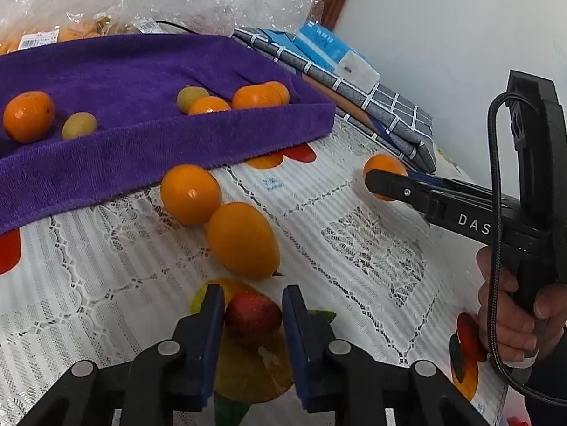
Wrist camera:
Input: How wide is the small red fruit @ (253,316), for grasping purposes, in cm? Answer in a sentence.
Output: The small red fruit @ (253,316) has a width of 2.2 centimeters.
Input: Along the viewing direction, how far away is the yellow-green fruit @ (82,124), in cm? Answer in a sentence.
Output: The yellow-green fruit @ (82,124) lies at roughly 15.5 centimeters from the camera.
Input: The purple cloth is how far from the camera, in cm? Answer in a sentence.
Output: The distance between the lens and the purple cloth is 25.5 centimeters.
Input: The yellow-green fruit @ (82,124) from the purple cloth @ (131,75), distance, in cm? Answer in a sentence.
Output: The vector from the yellow-green fruit @ (82,124) to the purple cloth @ (131,75) has a length of 13.5 centimeters.
